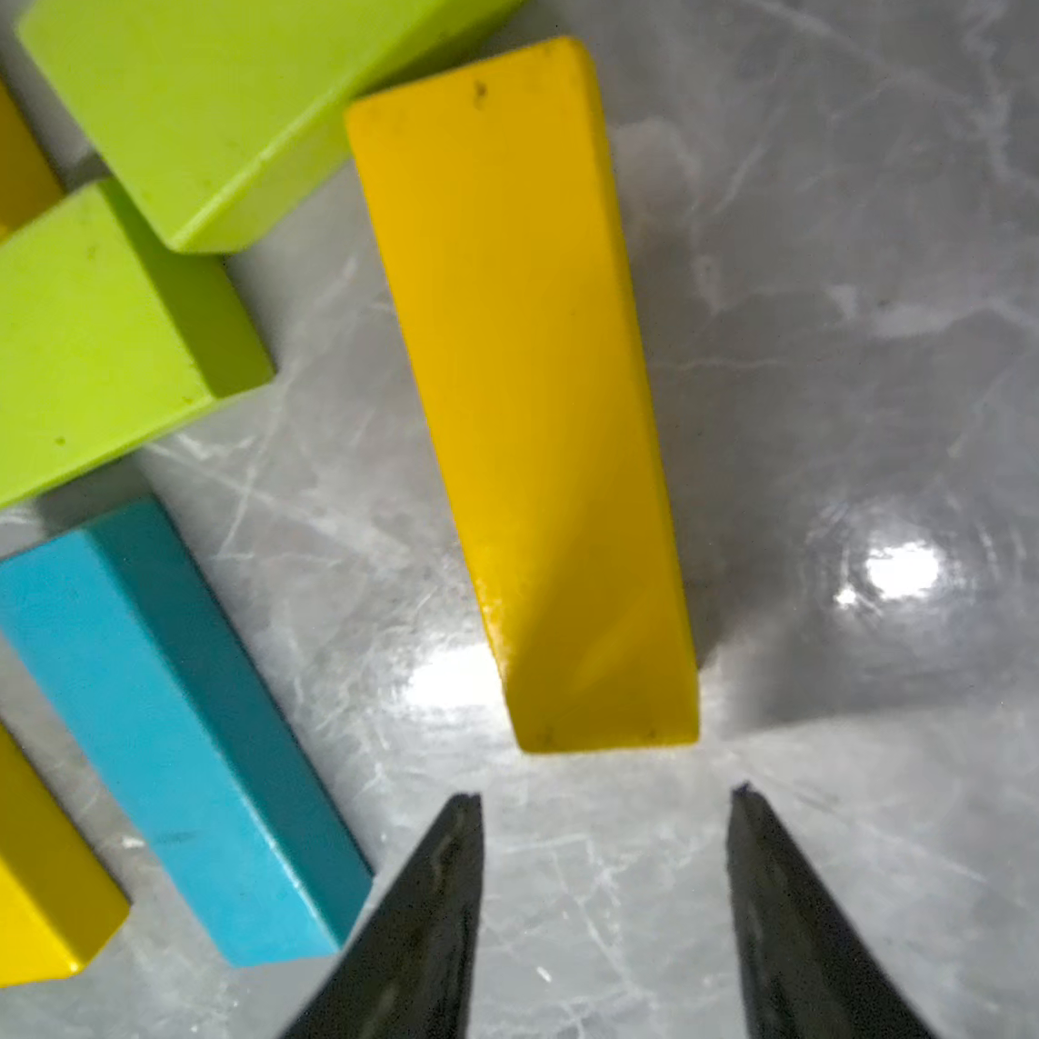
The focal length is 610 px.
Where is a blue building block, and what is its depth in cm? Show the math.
Location: (102, 604)
Endpoints: (61, 537), (305, 957)
Size in the image = √((305 − 61)² + (957 − 537)²) = 486 px
Physical size ≈ 8.9 cm
Distance = focal length × physical size / size in the image = 610 × 8.9 / 486 = 11.2 cm
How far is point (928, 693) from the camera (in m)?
0.101
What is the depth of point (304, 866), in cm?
11.8
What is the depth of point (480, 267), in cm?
7.6
